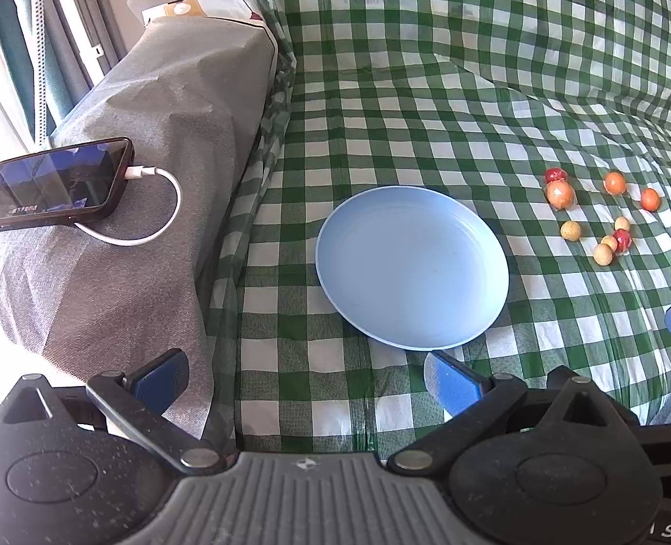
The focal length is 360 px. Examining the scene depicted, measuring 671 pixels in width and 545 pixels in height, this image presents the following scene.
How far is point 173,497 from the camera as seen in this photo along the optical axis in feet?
0.152

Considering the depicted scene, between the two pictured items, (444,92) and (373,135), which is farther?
(444,92)

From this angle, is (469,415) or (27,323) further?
(27,323)

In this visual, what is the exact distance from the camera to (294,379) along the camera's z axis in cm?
30.1

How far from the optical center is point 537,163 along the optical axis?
1.533ft

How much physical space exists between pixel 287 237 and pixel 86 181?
0.725 ft

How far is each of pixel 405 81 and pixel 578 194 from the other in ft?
1.118

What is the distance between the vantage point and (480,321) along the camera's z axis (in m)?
0.318

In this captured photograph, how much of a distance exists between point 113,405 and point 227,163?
315mm

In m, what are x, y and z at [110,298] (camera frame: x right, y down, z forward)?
(-0.141, 0.017, 0.197)

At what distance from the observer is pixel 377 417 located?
0.288m

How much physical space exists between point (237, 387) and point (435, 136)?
0.424m

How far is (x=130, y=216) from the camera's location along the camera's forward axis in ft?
0.718

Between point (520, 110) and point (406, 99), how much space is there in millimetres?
207

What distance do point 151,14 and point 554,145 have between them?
2.293 ft

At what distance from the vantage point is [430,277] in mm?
357

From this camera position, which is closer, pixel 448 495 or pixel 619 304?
pixel 448 495

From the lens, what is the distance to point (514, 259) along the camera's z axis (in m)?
0.377

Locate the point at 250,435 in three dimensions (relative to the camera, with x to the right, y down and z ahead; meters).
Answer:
(-0.069, 0.137, 0.276)

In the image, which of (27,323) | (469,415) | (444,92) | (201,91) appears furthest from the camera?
(444,92)

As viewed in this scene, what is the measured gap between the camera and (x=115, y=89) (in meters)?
0.282

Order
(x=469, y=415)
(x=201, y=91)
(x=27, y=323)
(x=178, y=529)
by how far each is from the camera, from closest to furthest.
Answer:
(x=178, y=529)
(x=469, y=415)
(x=27, y=323)
(x=201, y=91)

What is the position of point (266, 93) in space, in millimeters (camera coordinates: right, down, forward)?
(-94, -253, 464)
